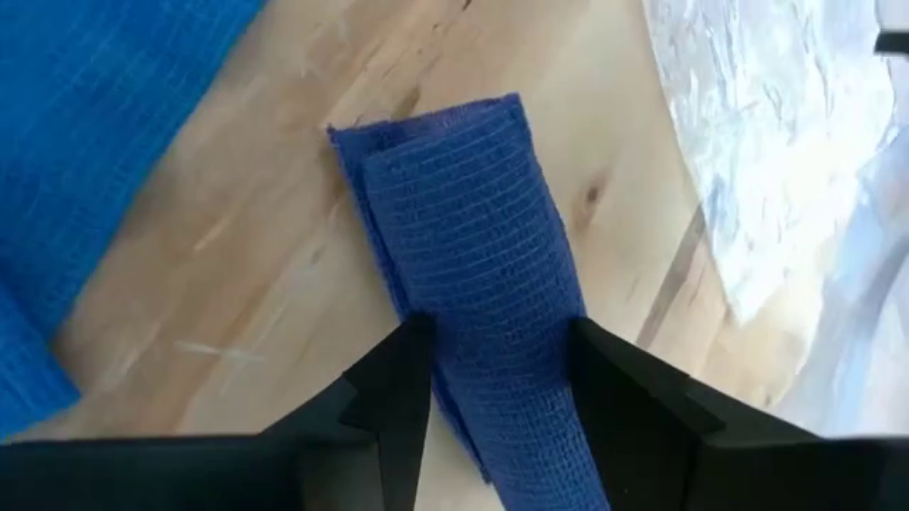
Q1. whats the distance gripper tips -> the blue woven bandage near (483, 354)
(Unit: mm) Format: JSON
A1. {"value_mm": 6}

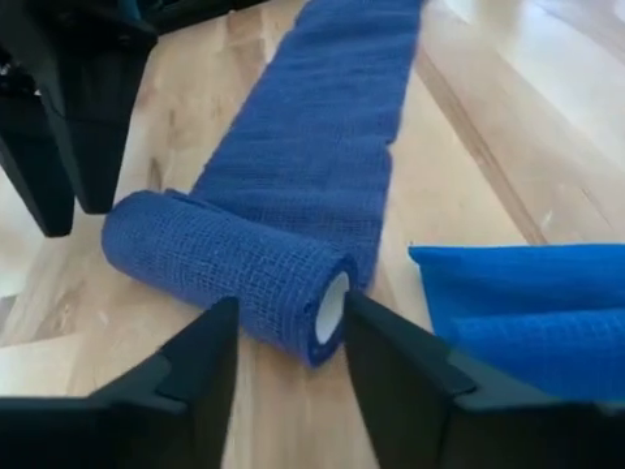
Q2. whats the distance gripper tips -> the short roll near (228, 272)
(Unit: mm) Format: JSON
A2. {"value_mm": 36}

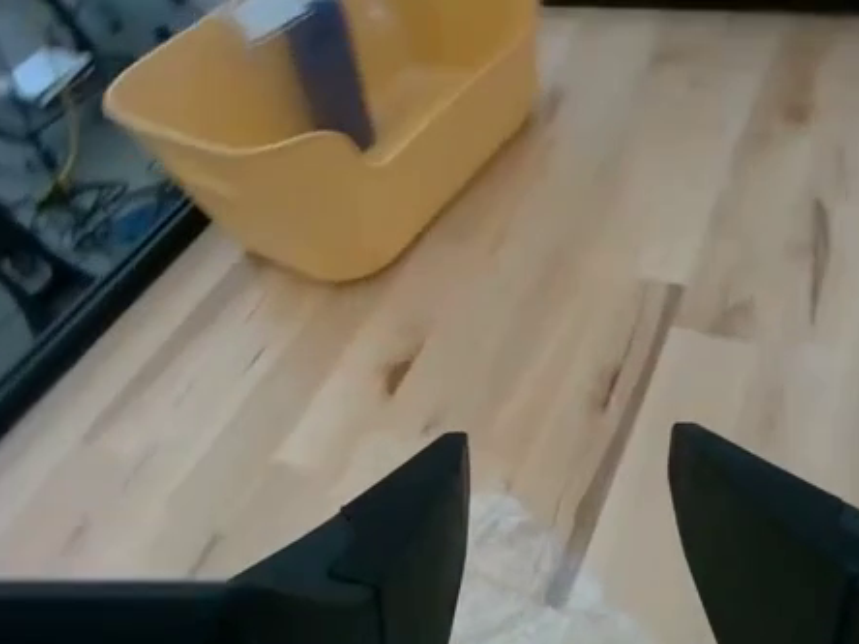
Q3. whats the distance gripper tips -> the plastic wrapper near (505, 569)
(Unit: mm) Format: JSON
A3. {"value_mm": 191}

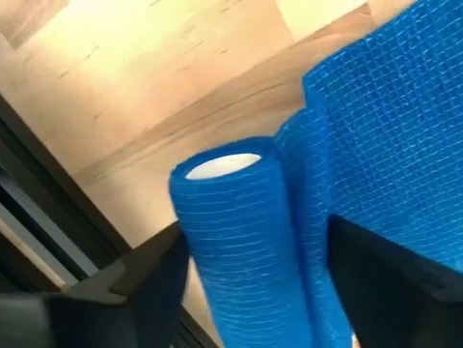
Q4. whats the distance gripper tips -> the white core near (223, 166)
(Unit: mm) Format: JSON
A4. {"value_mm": 34}

